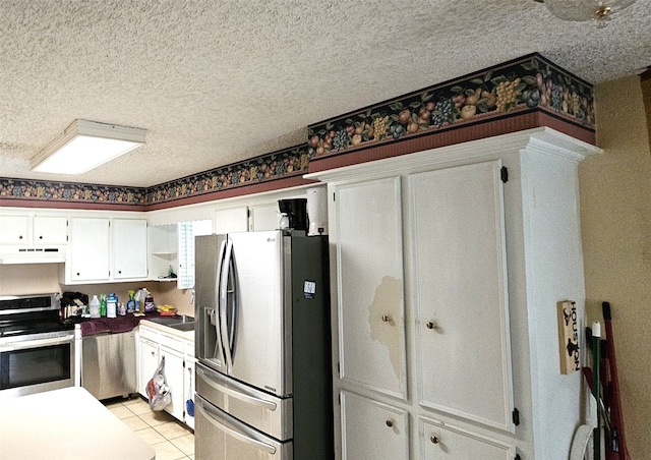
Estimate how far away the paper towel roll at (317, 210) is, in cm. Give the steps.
Opposite edges: (316, 186), (317, 235)
Actual size ≈ 29.8 cm
Size in the image = √((317 − 316)² + (235 − 186)²) = 49 px
Focal length ≈ 450 px
Distance from the camera = focal length × actual size / size in the image = 450 × 29.8 / 49 = 273.7 cm
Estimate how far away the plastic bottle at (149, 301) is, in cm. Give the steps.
Opposite edges: (148, 292), (149, 313)
Actual size ≈ 24.2 cm
Size in the image = √((149 − 148)² + (313 − 292)²) = 21 px
Distance from the camera = focal length × actual size / size in the image = 450 × 24.2 / 21 = 518.6 cm
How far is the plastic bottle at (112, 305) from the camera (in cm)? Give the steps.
Opposite edges: (112, 293), (111, 317)
Actual size ≈ 27.8 cm
Size in the image = √((112 − 111)² + (317 − 293)²) = 24 px
Distance from the camera = focal length × actual size / size in the image = 450 × 27.8 / 24 = 521.2 cm
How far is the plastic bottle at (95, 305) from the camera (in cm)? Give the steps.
Opposite edges: (94, 294), (94, 318)
Actual size ≈ 25.7 cm
Size in the image = 318 − 294 = 24 px
Distance from the camera = focal length × actual size / size in the image = 450 × 25.7 / 24 = 481.9 cm
